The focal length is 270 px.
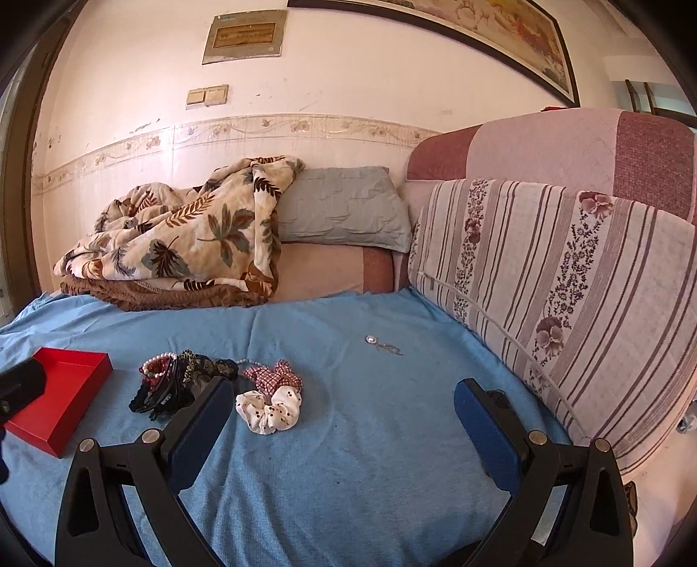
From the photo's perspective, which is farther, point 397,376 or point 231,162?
point 231,162

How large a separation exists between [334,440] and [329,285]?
49.8cm

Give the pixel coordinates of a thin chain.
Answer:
[384,344]

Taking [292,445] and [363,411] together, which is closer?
[292,445]

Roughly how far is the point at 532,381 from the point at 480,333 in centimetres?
16.6

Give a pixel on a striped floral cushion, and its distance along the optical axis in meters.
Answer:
(566,279), 0.274 meters

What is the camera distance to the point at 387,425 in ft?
1.056

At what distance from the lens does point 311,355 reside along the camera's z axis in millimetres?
475

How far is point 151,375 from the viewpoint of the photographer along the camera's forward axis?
13.47 inches

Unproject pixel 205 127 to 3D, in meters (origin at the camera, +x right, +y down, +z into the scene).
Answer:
(-0.519, -0.652, 0.749)

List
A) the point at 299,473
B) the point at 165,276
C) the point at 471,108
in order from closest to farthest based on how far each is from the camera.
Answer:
1. the point at 299,473
2. the point at 165,276
3. the point at 471,108

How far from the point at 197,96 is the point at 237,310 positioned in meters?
0.868

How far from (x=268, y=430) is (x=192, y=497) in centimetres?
13.4

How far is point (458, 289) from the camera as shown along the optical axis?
54.8 cm

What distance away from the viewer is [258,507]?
201 mm

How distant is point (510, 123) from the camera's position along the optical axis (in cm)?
44.9

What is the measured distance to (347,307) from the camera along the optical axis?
0.667m

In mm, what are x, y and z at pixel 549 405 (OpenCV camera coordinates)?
(302, 153, 285)

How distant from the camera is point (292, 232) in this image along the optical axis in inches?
26.24
